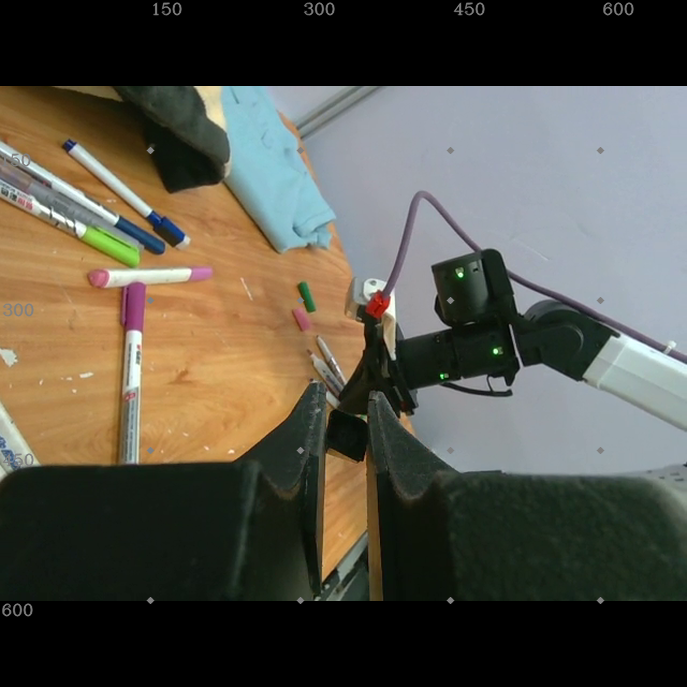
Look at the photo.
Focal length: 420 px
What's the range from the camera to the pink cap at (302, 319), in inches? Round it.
21
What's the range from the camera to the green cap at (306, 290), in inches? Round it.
22
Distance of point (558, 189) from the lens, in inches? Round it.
28
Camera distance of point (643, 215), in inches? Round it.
27
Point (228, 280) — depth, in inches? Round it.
17
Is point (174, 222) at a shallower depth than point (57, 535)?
No.
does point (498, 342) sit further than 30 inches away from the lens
No.
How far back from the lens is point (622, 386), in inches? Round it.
15
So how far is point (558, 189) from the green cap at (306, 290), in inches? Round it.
19
